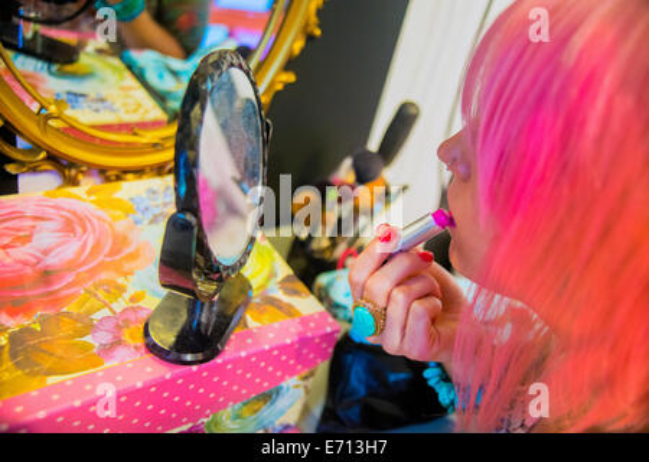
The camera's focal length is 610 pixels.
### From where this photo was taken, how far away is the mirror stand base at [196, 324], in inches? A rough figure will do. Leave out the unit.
17

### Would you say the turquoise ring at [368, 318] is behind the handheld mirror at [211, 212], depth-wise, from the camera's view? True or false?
True

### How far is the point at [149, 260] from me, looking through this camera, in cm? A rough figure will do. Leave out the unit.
48

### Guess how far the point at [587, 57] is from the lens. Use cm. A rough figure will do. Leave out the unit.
31

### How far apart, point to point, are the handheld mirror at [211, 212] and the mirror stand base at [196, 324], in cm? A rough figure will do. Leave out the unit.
9

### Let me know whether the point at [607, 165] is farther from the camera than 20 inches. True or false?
False

